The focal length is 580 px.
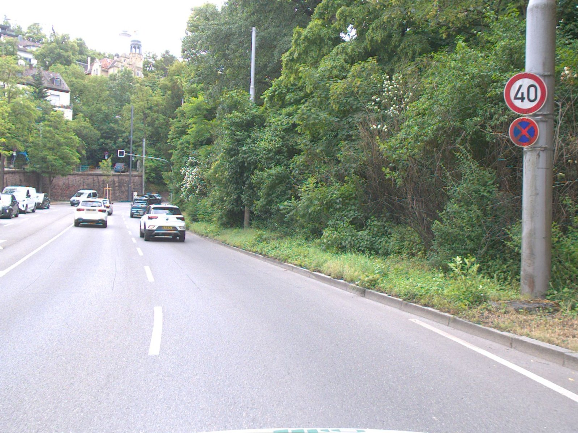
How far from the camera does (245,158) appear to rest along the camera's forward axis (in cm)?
2473

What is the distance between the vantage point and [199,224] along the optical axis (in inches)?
1409

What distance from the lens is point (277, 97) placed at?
24623mm

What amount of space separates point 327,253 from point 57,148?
2509 inches

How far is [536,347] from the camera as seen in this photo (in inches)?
251

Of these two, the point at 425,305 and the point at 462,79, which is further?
the point at 462,79

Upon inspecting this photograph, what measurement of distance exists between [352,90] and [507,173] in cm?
743

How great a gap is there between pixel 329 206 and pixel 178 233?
1020 cm

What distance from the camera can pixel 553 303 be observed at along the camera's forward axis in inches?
312

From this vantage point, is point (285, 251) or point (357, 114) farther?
point (357, 114)

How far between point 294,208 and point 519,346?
1182 cm

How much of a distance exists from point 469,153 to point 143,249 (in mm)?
12507

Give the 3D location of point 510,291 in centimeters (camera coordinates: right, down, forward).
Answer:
(355, 114, 935)

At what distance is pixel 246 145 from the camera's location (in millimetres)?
23941

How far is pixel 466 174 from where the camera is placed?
1122 centimetres

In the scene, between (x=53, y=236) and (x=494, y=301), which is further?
(x=53, y=236)

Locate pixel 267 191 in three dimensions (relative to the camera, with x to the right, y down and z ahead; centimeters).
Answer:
(-76, -88, 2117)

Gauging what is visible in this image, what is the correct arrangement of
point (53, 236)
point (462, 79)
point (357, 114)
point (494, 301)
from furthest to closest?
point (53, 236)
point (357, 114)
point (462, 79)
point (494, 301)

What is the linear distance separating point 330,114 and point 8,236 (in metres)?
14.9

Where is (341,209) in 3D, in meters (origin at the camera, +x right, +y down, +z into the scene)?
(1.43, -0.17, 16.00)

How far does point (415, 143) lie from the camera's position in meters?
13.3

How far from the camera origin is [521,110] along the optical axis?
8392mm

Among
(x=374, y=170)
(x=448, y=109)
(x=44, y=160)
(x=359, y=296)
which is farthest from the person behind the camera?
(x=44, y=160)
